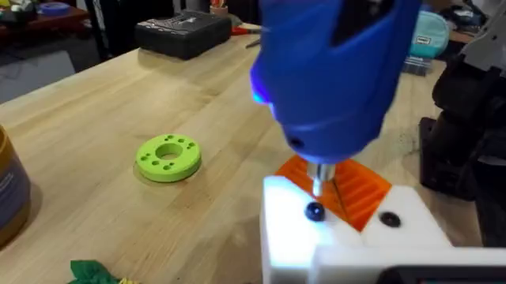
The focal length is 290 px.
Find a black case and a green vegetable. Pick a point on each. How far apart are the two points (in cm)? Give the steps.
Black case: pixel (183, 34), depth ≈ 69.9 cm
Green vegetable: pixel (91, 271), depth ≈ 26.0 cm
Gap across the image ≈ 38.4 cm
Depth gap = 69.9 − 26.0 = 43.9 cm
Distance = √(gap across the image² + depth gap²) = √(38.4² + 43.9²) = 58.3 cm
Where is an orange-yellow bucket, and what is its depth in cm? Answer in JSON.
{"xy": [12, 193], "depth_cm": 29.1}
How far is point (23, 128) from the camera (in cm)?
46.3
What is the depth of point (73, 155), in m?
0.420
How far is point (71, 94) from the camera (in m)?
0.558
